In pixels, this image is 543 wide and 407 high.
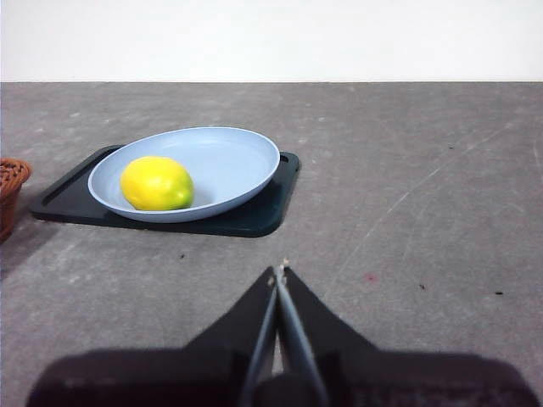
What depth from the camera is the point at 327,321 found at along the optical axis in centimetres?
9.1

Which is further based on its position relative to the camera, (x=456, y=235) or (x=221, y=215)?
(x=221, y=215)

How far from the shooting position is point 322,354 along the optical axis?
0.241 feet

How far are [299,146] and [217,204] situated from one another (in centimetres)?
20.5

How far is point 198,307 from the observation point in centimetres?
28.4

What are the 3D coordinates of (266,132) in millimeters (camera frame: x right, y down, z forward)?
(-17, -102, 559)

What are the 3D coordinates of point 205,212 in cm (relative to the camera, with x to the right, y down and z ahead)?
(-6.6, 0.9, 34.6)

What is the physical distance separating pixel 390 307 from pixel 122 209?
0.778ft

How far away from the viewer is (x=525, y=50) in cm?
67.3

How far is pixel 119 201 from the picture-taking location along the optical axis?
38.1 centimetres

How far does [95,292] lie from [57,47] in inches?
29.15

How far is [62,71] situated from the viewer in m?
0.854

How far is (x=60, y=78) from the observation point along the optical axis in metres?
0.864

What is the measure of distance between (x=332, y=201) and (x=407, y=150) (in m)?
0.153

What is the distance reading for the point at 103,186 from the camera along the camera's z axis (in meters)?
0.398

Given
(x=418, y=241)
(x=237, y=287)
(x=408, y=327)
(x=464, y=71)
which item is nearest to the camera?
(x=408, y=327)

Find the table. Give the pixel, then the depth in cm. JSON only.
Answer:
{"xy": [423, 195], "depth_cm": 39.3}

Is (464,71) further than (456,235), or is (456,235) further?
(464,71)
